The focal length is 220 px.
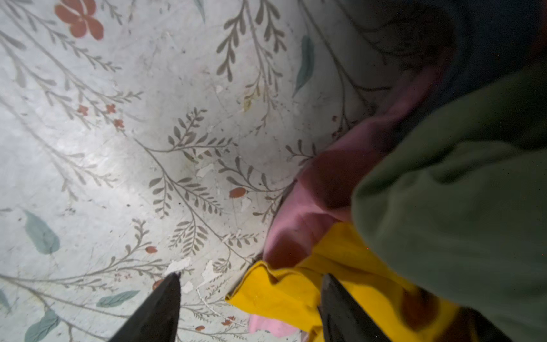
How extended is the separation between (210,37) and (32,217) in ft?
0.367

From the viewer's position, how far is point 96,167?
3.63 inches

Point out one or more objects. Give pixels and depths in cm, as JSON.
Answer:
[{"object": "yellow cloth", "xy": [288, 291], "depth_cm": 14.1}]

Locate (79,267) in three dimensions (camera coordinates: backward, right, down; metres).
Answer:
(-0.111, -0.107, 0.050)

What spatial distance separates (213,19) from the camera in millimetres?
87

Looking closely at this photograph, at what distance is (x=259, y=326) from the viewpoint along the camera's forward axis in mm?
206

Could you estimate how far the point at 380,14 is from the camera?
0.394 ft

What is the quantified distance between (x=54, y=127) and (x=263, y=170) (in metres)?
0.100

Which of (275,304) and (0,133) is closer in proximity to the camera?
(0,133)

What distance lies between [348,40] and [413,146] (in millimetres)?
63

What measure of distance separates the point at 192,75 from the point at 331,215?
0.331ft

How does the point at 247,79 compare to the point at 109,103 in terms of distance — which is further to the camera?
the point at 247,79

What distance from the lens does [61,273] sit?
10.8cm

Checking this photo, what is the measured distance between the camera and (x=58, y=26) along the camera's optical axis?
0.066m

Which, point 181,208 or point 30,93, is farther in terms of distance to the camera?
point 181,208

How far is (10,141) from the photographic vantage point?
0.074 m

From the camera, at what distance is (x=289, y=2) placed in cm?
9.7

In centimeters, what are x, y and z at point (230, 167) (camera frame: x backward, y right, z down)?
(-12.3, -2.5, -0.2)
